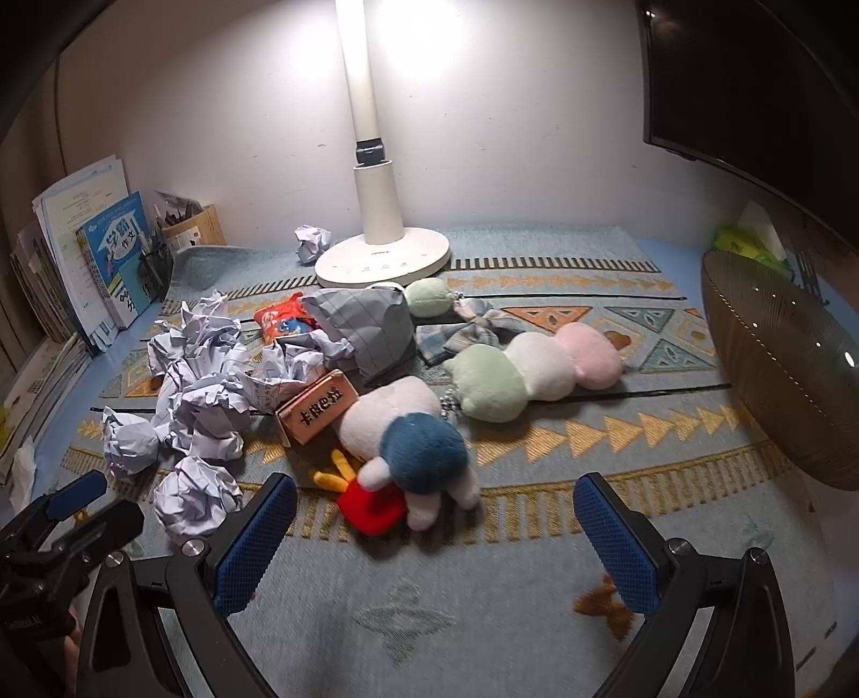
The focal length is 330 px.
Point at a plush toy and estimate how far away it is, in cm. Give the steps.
Pixel: (395, 427)
Opposite edges: (357, 479), (458, 433)
Size in pixels = sqrt((458 - 357)^2 + (479 - 433)^2) = 111 px
True size: about 4.8 cm
Depth = focal length * true size / size in pixels = 330 * 4.8 / 111 = 14.3 cm
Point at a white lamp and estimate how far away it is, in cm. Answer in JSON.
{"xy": [389, 251], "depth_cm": 34.4}
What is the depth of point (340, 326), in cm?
18.4
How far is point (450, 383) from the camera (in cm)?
21.5
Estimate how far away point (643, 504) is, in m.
0.139
